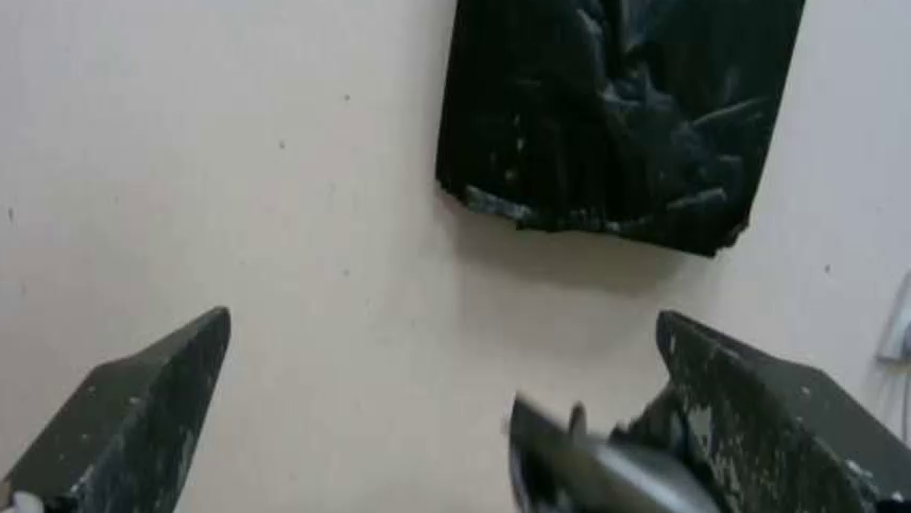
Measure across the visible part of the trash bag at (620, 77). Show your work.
Physical size ≈ 30.8 cm
Opposite edges: (450, 53), (779, 101)
Apparent size = sqrt((779 - 450)^2 + (101 - 53)^2) = 332 px
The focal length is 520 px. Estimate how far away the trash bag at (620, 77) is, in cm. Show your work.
Depth = focal length * physical size / apparent size = 520 * 30.8 / 332 = 48.2 cm
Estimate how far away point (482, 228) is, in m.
0.551
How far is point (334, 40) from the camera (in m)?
0.477
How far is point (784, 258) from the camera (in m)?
0.585
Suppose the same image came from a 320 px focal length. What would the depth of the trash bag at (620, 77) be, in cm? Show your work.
Depth = focal length * physical size / apparent size = 320 * 30.8 / 332 = 29.7 cm
